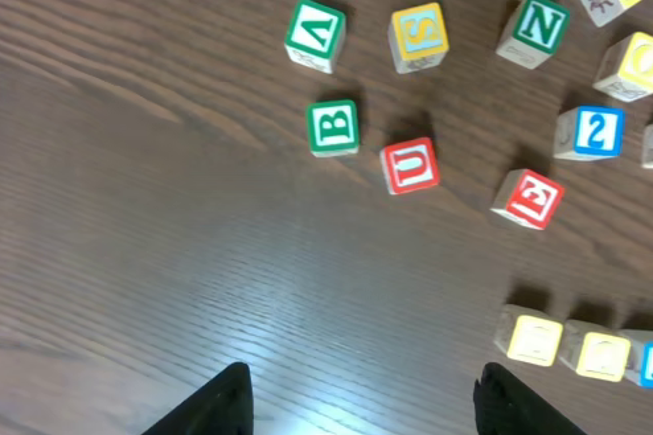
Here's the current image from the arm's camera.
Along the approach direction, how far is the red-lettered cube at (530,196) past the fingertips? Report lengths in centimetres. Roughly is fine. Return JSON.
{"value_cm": 18}
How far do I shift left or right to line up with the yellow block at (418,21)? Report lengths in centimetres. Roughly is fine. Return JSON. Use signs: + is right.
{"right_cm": 3}
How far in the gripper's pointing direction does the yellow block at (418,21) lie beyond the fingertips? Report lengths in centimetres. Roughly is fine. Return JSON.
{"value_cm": 22}
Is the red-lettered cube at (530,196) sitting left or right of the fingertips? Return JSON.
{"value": "right"}
